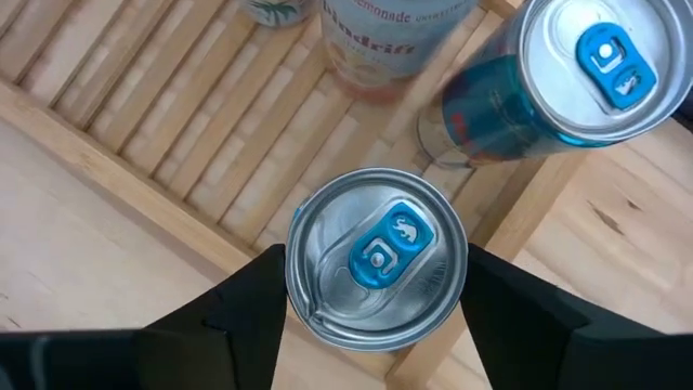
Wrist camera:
straight-line distance the blue-bodied can at column 574, row 81 to the Spindrift can at column 376, row 245	7.5cm
estimated depth of the blue-bodied can at column 574, row 81	10.1cm
gripper opening for the Spindrift can at column 376, row 245	4.7cm
